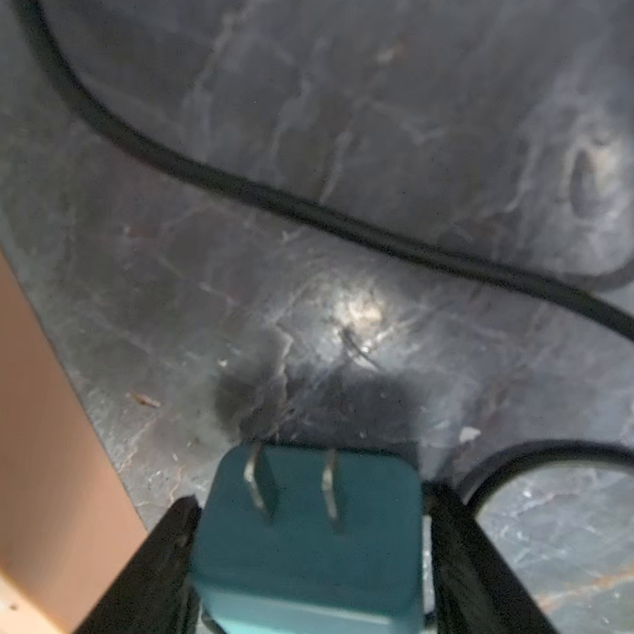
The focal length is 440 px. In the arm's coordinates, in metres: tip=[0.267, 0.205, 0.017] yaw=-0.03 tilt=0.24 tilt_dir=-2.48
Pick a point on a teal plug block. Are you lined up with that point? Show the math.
Teal plug block: pixel (307, 573)
Going straight down, the gripper lands at: (315, 534)
Offset right in the image ≈ 0.002 m
Offset up in the image ≈ 0.014 m (measured in the arm's xy plane; from this camera angle, the point appears below the landing spot)
Image right, in the arm's axes = (cos(yaw), sin(yaw)) = (cos(-0.03), sin(-0.03)) = (1.000, -0.030)
Image up, in the arm's axes = (-sin(yaw), cos(yaw)) = (0.030, 1.000)
Move = offset right × image right + offset up × image up = 0.002 × (1.000, -0.030) + 0.014 × (0.030, 1.000) = (0.002, 0.014) m
Goal = tip + move = (0.267, 0.205) + (0.002, 0.014) = (0.269, 0.219) m
Distance to move = √(0.002² + 0.014²) = 0.014 m
Lined up (within 0.02 m)? 0.014 < 0.02, so yes
